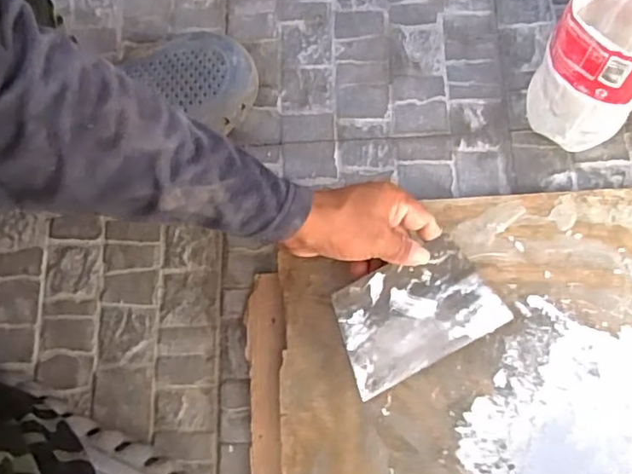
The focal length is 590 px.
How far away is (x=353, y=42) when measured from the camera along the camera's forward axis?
2.125 ft

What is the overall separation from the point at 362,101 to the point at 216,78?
0.154m

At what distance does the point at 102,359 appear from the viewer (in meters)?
0.610

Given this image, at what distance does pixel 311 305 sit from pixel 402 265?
0.358 ft

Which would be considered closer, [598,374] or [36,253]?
[598,374]

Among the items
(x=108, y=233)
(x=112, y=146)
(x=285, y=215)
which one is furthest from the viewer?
(x=108, y=233)

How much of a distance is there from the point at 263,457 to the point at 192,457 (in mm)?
69

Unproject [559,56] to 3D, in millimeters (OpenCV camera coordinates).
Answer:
(196, -145, 452)

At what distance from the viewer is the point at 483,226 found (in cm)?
56.9

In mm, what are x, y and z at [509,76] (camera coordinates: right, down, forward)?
(210, -174, 616)

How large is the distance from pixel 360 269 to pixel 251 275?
13.1 centimetres

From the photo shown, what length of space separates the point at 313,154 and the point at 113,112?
0.271 meters

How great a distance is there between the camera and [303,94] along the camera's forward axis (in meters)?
0.641

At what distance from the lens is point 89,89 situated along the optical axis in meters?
0.376

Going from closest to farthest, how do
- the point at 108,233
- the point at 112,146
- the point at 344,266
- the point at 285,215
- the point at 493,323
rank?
1. the point at 112,146
2. the point at 285,215
3. the point at 493,323
4. the point at 344,266
5. the point at 108,233

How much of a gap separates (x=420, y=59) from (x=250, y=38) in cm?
19.3

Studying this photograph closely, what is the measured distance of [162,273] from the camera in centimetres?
62.0

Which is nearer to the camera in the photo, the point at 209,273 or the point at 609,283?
the point at 609,283

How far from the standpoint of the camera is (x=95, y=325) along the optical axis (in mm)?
621

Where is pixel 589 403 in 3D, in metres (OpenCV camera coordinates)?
(0.248, 0.151, 0.524)

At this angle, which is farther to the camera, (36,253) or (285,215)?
(36,253)

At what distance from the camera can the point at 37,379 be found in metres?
0.616

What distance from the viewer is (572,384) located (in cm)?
53.0
